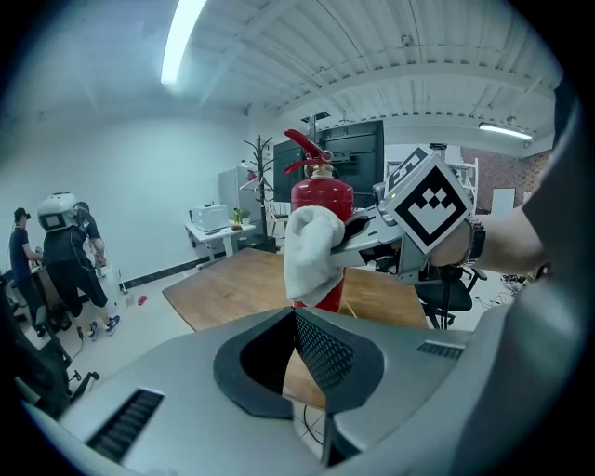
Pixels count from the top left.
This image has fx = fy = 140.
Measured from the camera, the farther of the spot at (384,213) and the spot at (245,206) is the spot at (245,206).
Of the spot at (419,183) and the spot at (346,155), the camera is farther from the spot at (346,155).
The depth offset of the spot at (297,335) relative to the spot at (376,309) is -31 centimetres.
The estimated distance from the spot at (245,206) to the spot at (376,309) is 189 centimetres.
